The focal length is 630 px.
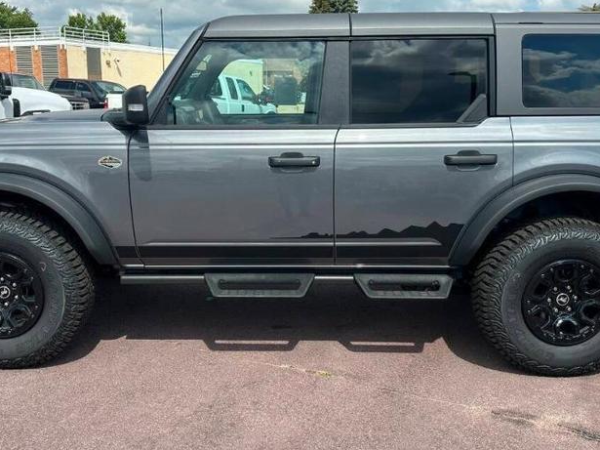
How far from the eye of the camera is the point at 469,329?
4.33 meters

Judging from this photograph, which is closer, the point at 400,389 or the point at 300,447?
the point at 300,447

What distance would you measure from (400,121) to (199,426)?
75.5 inches

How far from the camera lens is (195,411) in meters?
3.16

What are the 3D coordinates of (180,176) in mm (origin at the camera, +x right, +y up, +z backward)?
(-651, 268, -3402)

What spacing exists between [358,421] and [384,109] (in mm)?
1664

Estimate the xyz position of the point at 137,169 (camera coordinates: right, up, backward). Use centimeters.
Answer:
(-89, 31, -341)

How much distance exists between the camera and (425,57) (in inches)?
137

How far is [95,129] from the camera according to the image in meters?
3.50

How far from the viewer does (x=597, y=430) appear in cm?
303

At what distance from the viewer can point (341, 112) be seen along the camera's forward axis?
11.4ft

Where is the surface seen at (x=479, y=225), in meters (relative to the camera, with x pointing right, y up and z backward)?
(0.97, 0.00, -3.41)

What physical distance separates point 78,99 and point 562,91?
20.3 metres

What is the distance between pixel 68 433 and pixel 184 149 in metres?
1.54

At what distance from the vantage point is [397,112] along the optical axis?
349cm

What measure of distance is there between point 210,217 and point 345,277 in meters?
0.84

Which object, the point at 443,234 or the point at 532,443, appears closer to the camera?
the point at 532,443

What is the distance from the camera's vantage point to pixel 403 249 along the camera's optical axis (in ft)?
11.6

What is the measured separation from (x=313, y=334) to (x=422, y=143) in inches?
60.5

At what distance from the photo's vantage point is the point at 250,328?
4249 millimetres
